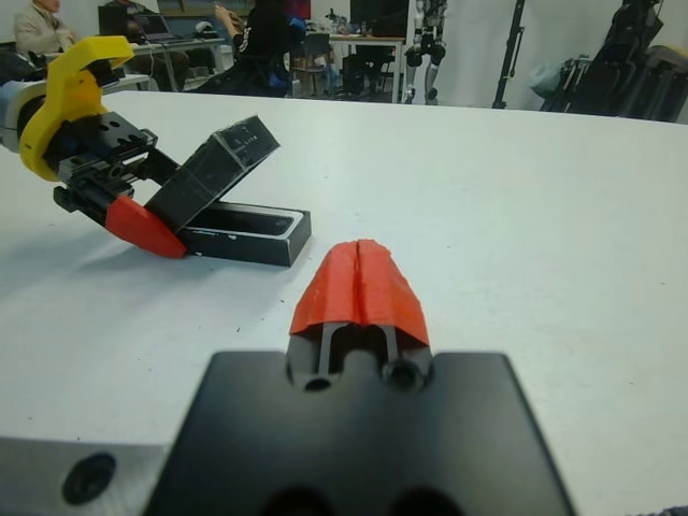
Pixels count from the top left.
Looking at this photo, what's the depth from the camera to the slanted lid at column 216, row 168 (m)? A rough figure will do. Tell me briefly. 0.20 metres from the camera.
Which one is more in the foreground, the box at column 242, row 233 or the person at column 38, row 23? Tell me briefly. The box is the nearer one.
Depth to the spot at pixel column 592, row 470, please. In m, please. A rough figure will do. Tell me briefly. 0.13 metres or so.
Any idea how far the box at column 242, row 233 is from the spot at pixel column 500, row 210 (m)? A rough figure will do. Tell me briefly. About 0.23 metres apart.
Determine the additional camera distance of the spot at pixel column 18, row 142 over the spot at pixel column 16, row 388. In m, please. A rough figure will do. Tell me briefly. Estimated 0.06 metres.
